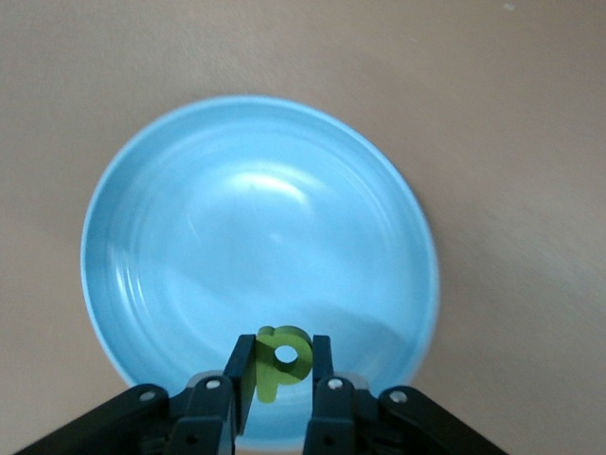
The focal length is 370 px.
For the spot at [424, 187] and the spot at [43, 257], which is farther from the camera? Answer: the spot at [43, 257]
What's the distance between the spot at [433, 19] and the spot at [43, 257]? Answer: 27.6 cm
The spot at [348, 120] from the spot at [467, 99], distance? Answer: 6.3 cm
